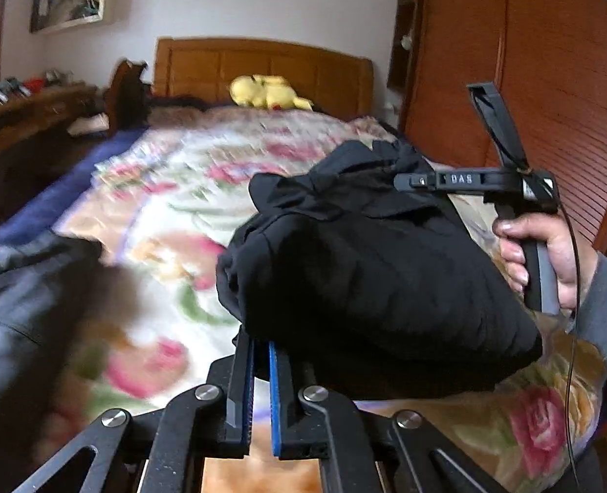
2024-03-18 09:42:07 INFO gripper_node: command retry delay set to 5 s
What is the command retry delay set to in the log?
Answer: 5 s
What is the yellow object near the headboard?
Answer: A plush toy
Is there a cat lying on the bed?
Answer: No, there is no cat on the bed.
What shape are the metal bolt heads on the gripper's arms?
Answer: Round
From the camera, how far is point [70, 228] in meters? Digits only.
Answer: 0.403
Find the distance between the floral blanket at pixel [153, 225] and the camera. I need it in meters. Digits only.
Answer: 0.457
